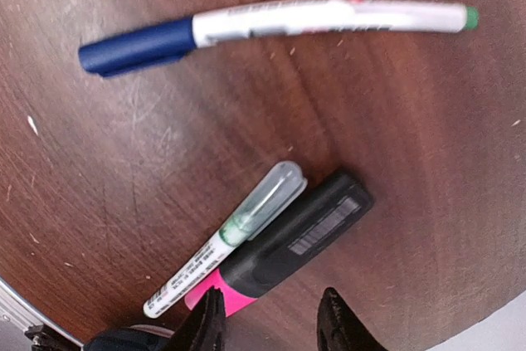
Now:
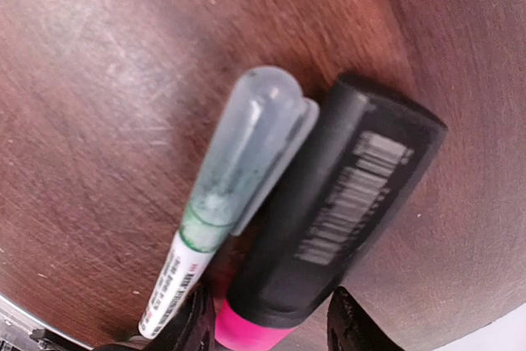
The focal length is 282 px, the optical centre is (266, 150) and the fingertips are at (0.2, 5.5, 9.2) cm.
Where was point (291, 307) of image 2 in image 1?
[267, 281]
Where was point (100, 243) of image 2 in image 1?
[133, 234]
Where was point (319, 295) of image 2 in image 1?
[287, 274]
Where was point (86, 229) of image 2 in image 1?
[125, 223]
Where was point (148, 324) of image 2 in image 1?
[159, 303]
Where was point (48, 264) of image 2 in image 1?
[80, 253]
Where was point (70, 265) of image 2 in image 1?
[100, 254]
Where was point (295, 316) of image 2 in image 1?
[266, 287]
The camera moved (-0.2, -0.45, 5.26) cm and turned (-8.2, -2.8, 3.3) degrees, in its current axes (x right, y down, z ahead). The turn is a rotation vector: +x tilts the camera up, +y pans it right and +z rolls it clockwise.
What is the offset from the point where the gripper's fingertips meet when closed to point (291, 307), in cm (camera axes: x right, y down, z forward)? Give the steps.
Match in image 1: (267, 281)
Lens distortion: significant, but it mostly cancels in the depth
Without the rotation = (267, 281) rotated by (8.2, 2.8, -3.3) degrees = (286, 234)
Shift in y = 234 - 307 = -73 px
Pixels from centre = 234 - 150 = 84 px
Depth = (focal length × move down - pixels from centre × move ahead) / shift = (282 × (-0.45) - 84 × 5.26) / (-73) = (-126.9 - 441.84) / (-73) = -568.74 / (-73) = 7.8 cm
Right of the camera ≈ 0.8 cm
Down from the camera ≈ 4.8 cm
Offset = (right, down, depth) - fingertips = (0.8, 4.8, 7.8) - (0.2, 5.5, 9.2) = (0.6, -0.7, -1.4) cm
Is that point where the fingertips would close? maybe
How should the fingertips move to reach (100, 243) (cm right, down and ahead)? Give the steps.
Match in image 1: (133, 234)
Lens distortion: too large to triangulate
Depth by eye ≈ 8.0 cm
Right of the camera ≈ -5.5 cm
Down from the camera ≈ 3.1 cm
Offset = (right, down, depth) - fingertips = (-5.5, 3.1, 8.0) - (0.2, 5.5, 9.2) = (-5.7, -2.4, -1.2) cm
Is that point where the fingertips would close? no
